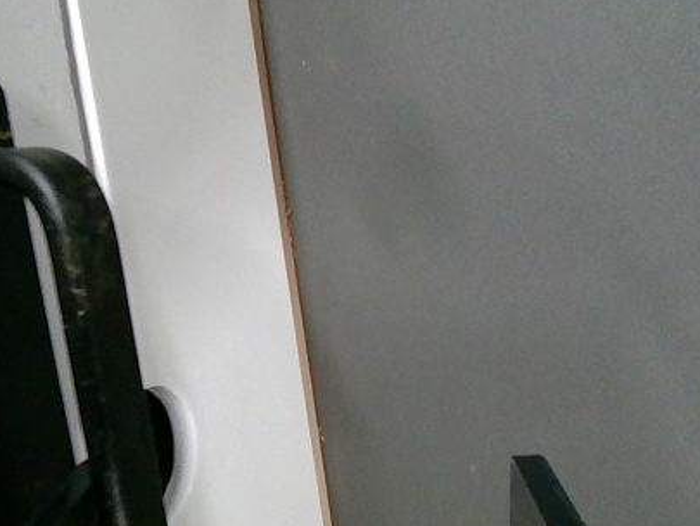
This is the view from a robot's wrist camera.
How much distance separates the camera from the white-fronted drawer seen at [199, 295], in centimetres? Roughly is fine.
23 centimetres
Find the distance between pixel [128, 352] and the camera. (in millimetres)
136 millimetres
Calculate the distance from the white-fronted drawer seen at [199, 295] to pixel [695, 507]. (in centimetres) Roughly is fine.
20 centimetres
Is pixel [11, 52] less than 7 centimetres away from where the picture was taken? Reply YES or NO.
NO
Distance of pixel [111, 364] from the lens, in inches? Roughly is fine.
5 inches
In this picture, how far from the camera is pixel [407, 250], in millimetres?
275 millimetres
